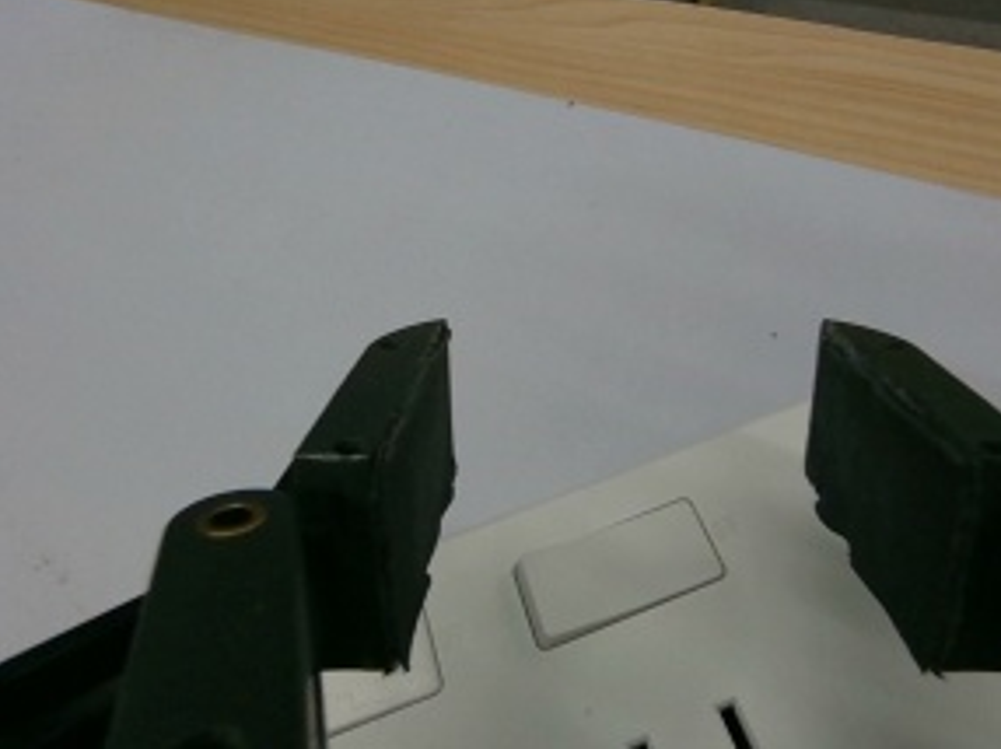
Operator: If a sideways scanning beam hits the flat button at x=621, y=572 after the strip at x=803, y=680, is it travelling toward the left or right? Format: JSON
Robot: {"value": "left"}
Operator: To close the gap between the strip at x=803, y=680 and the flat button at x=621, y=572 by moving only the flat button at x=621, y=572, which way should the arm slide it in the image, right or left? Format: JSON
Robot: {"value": "right"}
